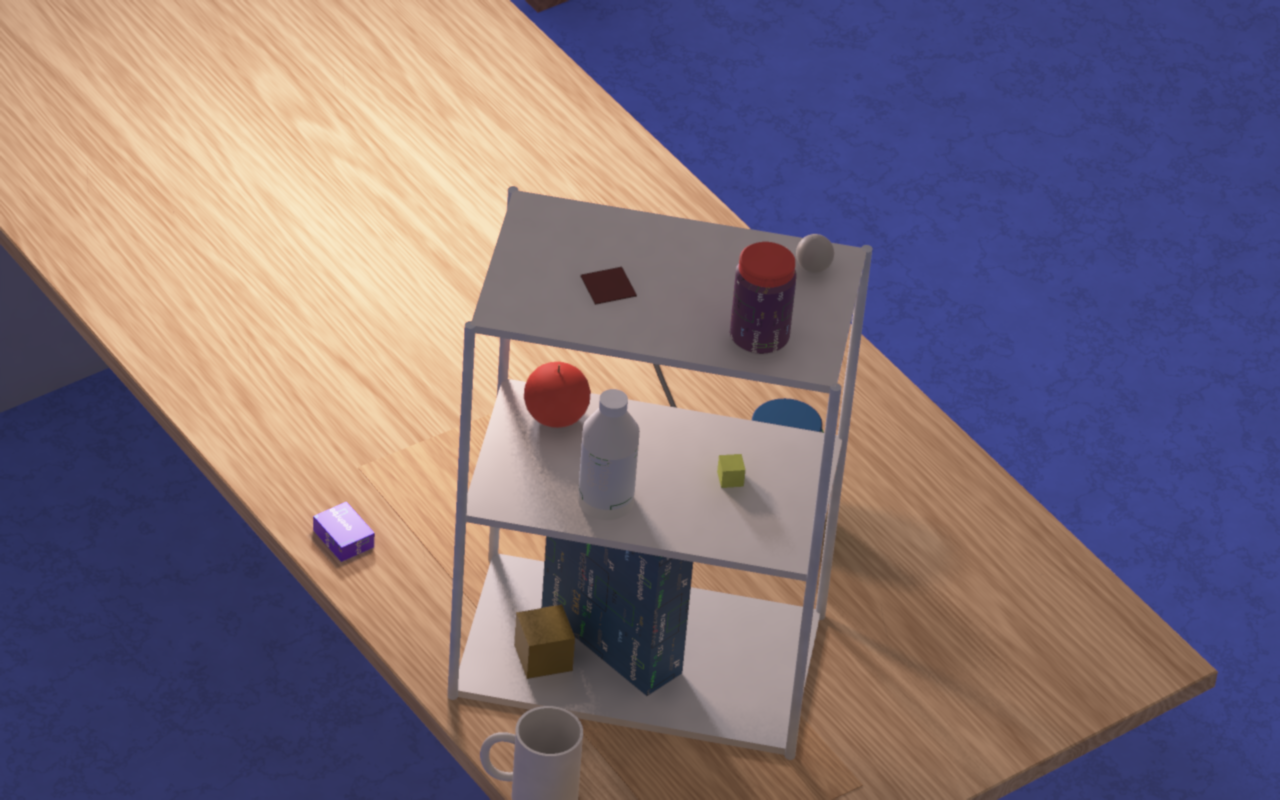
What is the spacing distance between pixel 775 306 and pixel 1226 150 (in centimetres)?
252.3

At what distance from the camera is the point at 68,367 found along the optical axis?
633.2 cm

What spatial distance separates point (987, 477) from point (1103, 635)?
0.904 feet

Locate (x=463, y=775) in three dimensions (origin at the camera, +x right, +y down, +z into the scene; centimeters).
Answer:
(-23.1, 49.2, 586.1)

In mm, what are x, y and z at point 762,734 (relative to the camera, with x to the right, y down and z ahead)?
(135, 367, 4913)

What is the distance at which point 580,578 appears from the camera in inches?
194.30

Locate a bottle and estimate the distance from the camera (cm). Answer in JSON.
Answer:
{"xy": [609, 459], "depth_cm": 469.3}

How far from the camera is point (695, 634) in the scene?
16.460 ft

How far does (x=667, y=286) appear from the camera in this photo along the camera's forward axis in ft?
15.162

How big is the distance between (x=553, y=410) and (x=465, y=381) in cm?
22.3

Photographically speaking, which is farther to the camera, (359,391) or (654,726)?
(359,391)

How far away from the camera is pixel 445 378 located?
17.436 ft

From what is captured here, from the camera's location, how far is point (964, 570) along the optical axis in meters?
5.133

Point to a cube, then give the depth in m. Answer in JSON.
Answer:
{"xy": [731, 470], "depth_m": 4.785}

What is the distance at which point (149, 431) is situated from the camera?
20.652 feet

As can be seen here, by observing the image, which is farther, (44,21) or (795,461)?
(44,21)

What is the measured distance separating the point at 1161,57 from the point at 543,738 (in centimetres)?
257.1

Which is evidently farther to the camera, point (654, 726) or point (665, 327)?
point (654, 726)

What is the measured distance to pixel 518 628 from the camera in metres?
4.953
